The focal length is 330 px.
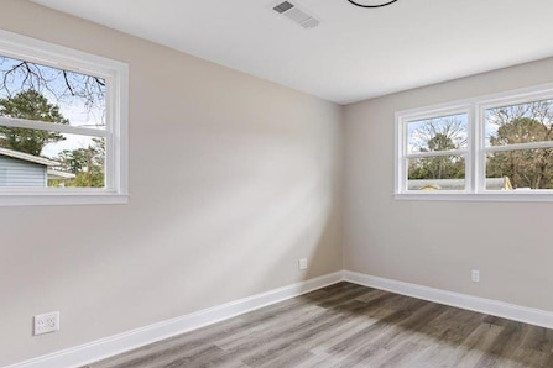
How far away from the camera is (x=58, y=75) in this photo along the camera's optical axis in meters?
2.56

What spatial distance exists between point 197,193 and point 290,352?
62.9 inches

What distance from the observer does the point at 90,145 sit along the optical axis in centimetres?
269

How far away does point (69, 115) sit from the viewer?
2.59 metres

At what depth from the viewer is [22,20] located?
2.34 metres

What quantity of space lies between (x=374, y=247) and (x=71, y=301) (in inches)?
127

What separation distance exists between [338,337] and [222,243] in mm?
1394

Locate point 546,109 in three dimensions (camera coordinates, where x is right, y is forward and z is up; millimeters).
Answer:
(2605, 2868, 721)

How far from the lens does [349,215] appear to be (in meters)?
4.53

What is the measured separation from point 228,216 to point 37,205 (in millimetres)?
1493

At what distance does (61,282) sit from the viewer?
2442mm

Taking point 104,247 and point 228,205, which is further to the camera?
point 228,205

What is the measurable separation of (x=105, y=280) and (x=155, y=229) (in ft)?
1.68

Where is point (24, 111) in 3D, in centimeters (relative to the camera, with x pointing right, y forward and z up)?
(-169, 241, 49)

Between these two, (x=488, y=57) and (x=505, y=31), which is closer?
(x=505, y=31)

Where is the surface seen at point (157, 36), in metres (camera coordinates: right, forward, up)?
(-0.95, 2.79, 1.21)

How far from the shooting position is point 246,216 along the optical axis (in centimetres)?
350

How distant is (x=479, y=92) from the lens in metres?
3.24

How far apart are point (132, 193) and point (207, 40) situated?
55.4 inches

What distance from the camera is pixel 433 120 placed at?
3735 mm

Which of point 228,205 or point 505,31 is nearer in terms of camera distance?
point 505,31
